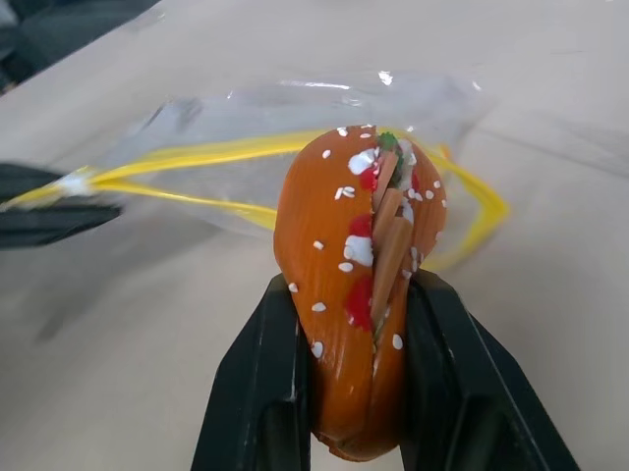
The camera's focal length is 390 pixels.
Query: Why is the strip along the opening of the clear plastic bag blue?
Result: It isn't blue; the strip along the bag's opening is yellow.
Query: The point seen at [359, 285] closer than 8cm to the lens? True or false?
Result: true
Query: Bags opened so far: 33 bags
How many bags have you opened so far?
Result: 33 bags
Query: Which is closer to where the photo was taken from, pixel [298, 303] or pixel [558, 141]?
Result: Pixel [298, 303] is nearer the lens.
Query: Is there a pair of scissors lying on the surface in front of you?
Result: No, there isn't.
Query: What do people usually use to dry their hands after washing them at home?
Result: A towel
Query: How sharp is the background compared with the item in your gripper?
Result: The background is blurrier, while the held item is fairly sharp.
